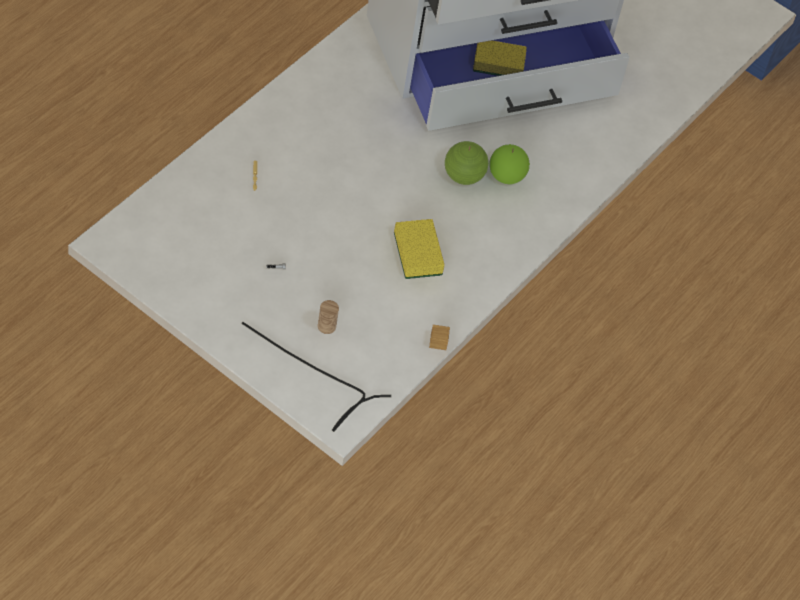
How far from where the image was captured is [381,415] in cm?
346.4

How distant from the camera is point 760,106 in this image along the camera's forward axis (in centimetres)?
525.4

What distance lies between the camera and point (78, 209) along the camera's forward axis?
15.796 feet

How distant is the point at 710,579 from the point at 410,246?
1.246 meters

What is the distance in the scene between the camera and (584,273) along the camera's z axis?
4.869 meters

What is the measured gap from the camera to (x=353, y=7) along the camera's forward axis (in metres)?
5.302

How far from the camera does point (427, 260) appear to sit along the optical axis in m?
3.631

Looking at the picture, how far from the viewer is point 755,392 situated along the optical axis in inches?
185.78

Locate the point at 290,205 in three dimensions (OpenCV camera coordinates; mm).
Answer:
(-204, -176, 3710)

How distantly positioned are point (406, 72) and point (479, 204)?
30.1 centimetres

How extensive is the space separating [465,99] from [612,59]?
0.302m

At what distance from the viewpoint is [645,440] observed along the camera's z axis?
4.607m

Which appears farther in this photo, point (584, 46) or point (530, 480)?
point (530, 480)

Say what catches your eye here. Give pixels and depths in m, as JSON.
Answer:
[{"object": "sponge", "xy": [419, 248], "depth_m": 3.645}]

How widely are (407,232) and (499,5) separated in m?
0.451

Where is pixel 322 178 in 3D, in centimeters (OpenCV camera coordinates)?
(-14.6, -23.0, 375.6)

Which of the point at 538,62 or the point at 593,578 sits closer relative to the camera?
the point at 538,62

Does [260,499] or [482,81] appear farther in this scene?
[260,499]
